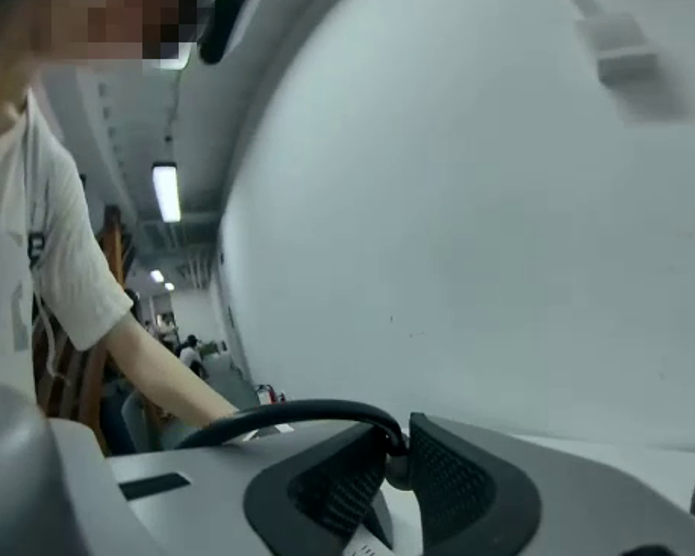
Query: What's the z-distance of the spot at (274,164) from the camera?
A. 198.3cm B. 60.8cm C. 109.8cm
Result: C. 109.8cm
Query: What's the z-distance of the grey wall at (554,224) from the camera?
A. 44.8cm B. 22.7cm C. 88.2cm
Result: B. 22.7cm
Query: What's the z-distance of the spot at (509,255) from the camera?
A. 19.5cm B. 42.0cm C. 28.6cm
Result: C. 28.6cm
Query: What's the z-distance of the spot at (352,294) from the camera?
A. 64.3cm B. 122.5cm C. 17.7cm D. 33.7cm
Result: A. 64.3cm
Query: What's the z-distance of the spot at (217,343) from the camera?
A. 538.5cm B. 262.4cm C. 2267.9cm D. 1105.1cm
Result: A. 538.5cm
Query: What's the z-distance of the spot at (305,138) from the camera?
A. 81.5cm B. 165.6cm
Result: A. 81.5cm
